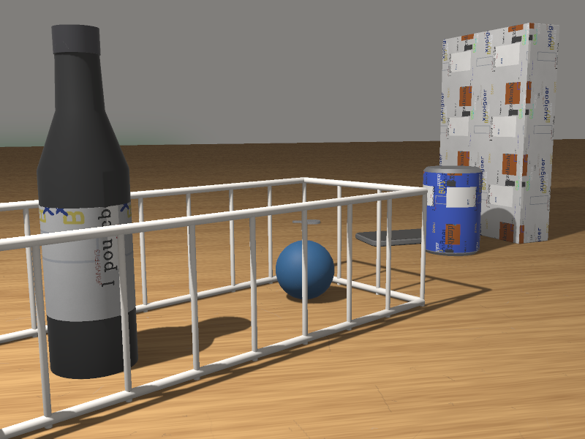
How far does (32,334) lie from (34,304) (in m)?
0.023

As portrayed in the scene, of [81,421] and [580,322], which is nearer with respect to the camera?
[81,421]

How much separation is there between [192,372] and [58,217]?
133 mm

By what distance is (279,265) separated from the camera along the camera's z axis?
587mm

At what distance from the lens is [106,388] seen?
15.82 inches

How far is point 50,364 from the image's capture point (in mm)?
430

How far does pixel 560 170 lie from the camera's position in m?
2.167

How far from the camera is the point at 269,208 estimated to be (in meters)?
0.439

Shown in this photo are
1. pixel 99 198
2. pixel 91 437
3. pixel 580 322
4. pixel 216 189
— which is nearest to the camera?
pixel 91 437

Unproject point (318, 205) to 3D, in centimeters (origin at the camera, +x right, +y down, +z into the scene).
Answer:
(2.0, -1.0, 47.0)

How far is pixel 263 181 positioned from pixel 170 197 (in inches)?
33.63

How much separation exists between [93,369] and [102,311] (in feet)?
0.131

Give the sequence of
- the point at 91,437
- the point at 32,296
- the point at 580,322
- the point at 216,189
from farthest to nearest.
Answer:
the point at 216,189 > the point at 580,322 > the point at 32,296 > the point at 91,437

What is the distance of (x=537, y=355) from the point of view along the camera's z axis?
0.454 meters

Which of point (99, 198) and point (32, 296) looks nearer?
point (99, 198)

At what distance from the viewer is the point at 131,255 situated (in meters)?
0.433

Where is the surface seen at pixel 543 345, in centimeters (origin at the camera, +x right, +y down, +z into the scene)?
(19.0, 9.6, 47.3)

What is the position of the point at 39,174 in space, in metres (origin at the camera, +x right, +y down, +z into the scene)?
(-0.164, -0.029, 0.406)

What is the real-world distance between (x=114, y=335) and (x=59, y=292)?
1.82 inches

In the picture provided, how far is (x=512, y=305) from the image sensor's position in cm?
57.7

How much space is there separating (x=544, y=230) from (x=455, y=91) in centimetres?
25.2

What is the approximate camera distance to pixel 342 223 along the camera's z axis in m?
1.054
